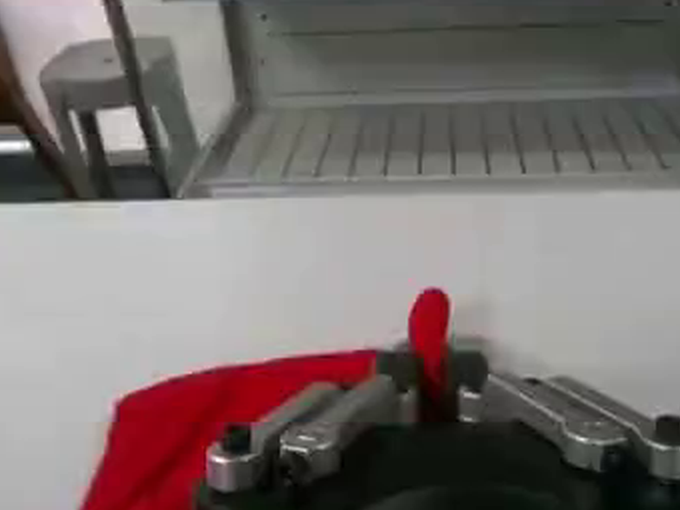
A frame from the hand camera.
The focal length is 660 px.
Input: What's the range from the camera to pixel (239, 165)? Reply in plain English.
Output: Looking through the camera, pixel (239, 165) is about 1.268 m away.
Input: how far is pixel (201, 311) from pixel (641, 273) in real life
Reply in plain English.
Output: The 3D distance between pixel (641, 273) and pixel (201, 311) comes to 0.170 m.
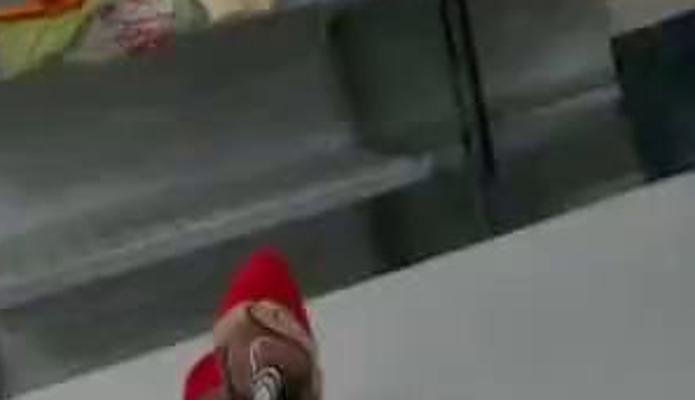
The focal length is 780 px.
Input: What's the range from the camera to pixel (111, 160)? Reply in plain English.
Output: Looking through the camera, pixel (111, 160) is about 1.598 m away.
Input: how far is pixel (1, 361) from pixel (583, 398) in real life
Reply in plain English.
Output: The 3D distance between pixel (583, 398) and pixel (1, 361) comes to 1.405 m.
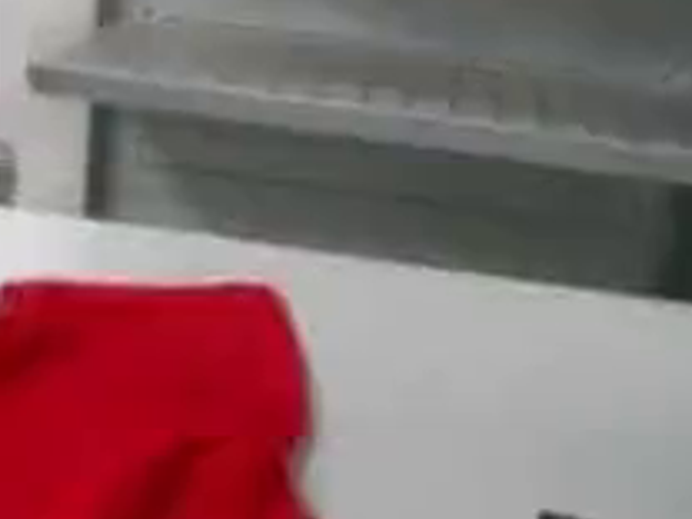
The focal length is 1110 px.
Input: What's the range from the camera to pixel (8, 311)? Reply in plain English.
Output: Looking through the camera, pixel (8, 311) is about 0.530 m away.
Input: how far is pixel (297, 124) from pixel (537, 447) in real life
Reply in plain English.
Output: The 3D distance between pixel (537, 447) and pixel (297, 124) comes to 0.936 m.
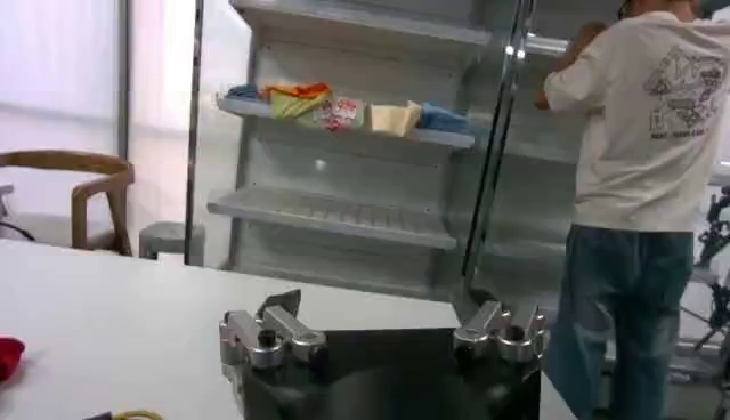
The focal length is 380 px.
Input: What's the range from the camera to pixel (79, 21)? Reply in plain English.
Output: Looking through the camera, pixel (79, 21) is about 1.810 m away.
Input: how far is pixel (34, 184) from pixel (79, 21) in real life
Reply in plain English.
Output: The 3D distance between pixel (79, 21) and pixel (34, 184) comes to 0.831 m.
